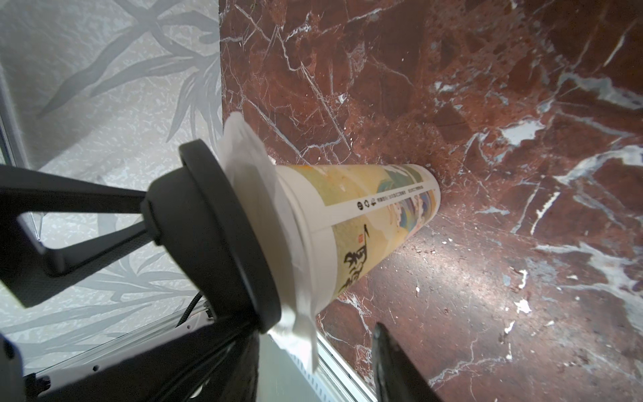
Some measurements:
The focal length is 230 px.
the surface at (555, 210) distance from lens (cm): 15.5
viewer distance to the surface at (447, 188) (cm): 20.2
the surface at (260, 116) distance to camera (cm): 41.3
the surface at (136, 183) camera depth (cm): 53.2
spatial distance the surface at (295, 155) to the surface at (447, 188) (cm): 22.2
